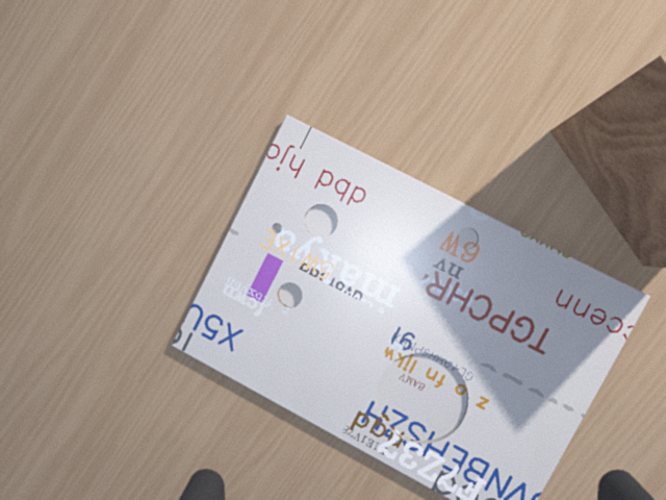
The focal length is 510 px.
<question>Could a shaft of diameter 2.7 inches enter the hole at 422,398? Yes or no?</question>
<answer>no</answer>
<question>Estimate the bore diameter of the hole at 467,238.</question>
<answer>0.4 inches</answer>
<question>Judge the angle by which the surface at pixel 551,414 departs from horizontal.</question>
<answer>0 degrees</answer>
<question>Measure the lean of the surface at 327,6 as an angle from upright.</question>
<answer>90 degrees</answer>
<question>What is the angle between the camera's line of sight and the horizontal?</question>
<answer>84 degrees</answer>
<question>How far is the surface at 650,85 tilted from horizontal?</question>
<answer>90 degrees</answer>
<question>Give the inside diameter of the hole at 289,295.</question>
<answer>0.5 inches</answer>
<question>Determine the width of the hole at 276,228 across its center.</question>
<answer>0.2 inches</answer>
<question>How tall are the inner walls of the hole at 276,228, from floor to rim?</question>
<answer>0.2 inches</answer>
